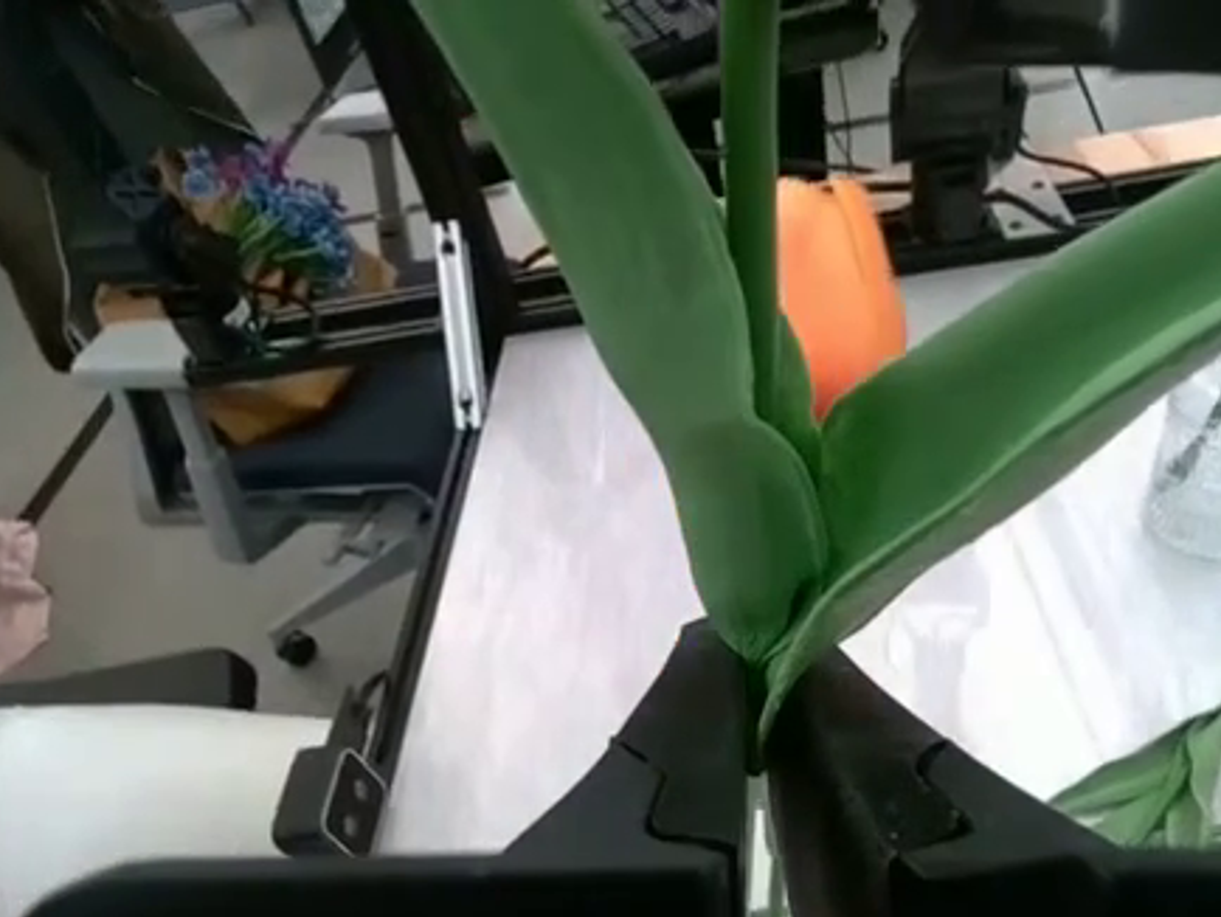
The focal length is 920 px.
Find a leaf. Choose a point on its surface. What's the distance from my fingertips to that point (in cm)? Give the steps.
Where the fingertips would meet: at (753, 668), depth ≈ 10.9 cm
Leaf: at (980, 417), depth ≈ 9.4 cm
Forward = object depth − fingertip depth = 9.4 − 10.9 = -1.5 cm
Right of the fingertips ≈ 2.2 cm
Down from the fingertips ≈ -2.8 cm
Total distance = √(forward² + right² + down²) = √((-1.5)² + 2.2² + (-2.8)²) = 3.9 cm
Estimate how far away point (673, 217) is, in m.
0.087
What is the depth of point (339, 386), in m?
1.178
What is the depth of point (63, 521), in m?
2.107
